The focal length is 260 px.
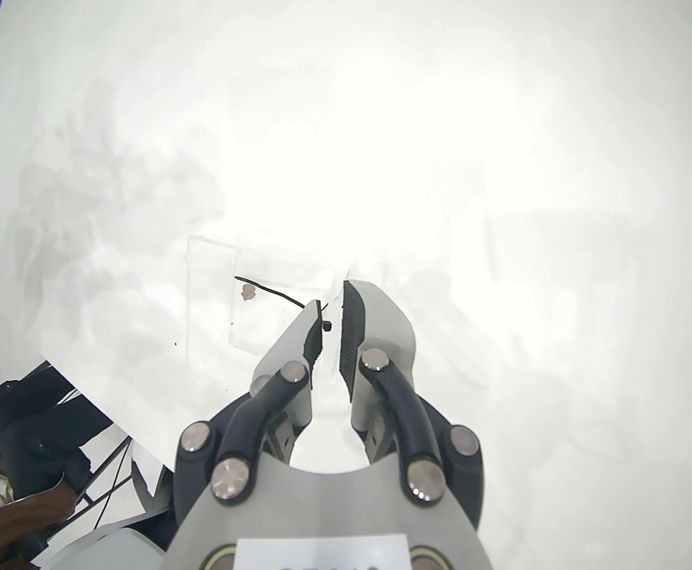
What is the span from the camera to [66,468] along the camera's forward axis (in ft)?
2.229

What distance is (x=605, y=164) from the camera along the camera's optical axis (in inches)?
5.06

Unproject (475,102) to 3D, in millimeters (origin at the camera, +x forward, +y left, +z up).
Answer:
(138, -70, 99)

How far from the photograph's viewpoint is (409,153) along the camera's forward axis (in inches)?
5.94

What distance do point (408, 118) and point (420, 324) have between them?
12.5cm

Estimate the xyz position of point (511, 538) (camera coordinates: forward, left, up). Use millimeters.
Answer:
(184, -125, -192)

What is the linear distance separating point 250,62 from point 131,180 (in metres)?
0.133

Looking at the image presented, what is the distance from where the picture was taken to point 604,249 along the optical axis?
137mm

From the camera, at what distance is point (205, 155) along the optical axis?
18.1cm

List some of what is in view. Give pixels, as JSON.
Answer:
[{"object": "zip tie", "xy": [280, 293]}]

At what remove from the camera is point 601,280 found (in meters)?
0.140

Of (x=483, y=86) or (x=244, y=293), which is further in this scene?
(x=244, y=293)

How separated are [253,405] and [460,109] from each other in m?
0.172

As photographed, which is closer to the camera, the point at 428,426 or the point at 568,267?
the point at 428,426

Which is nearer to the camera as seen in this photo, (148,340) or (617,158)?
(617,158)

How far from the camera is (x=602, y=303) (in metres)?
0.142

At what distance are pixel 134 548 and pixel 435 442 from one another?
0.610 m

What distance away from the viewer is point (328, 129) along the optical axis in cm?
15.9
